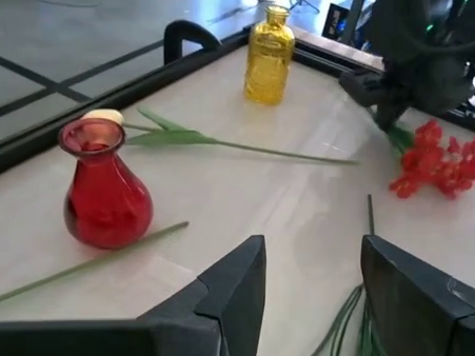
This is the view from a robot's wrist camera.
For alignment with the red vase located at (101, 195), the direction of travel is left.
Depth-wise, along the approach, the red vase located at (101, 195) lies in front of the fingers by 146 mm.
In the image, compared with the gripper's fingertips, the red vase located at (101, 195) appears higher.
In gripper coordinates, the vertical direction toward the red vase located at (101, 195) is down.
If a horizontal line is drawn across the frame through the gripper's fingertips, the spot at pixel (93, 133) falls above it.
